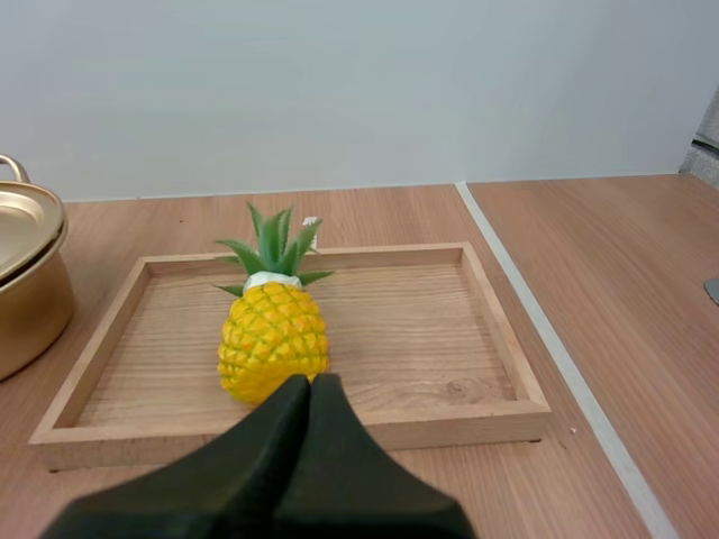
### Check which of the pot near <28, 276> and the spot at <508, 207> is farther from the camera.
I think the spot at <508, 207>.

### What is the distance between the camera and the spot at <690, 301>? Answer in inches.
Roughly 12.6 in.

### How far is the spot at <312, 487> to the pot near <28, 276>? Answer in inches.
Approximately 10.7 in.

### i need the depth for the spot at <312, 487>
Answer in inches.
The depth is 2.2 in.

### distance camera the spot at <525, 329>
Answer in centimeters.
Somewhere near 29.9 cm.

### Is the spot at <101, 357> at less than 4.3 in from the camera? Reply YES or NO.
NO

